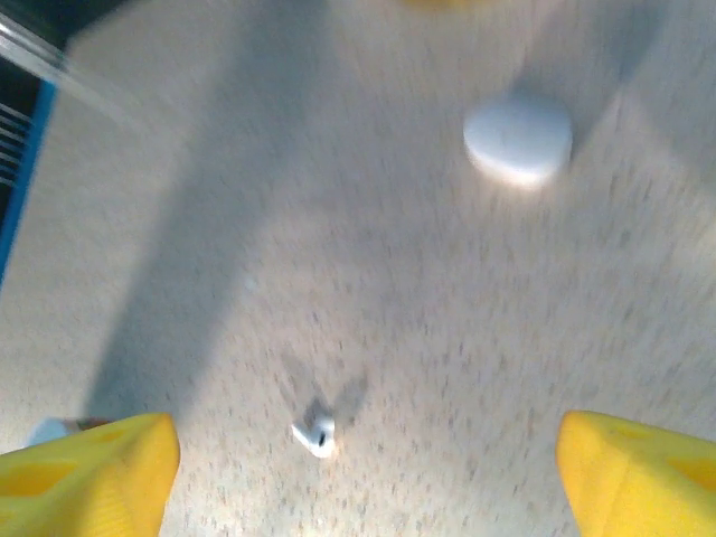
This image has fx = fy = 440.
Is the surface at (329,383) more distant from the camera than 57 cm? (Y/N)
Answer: N
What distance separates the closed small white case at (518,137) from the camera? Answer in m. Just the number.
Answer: 0.230
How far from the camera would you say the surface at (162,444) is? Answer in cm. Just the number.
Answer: 8.8
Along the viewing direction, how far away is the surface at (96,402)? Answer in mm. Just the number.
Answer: 404
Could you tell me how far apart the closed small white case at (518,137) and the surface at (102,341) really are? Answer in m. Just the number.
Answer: 0.411
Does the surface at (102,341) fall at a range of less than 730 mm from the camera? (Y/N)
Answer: Y
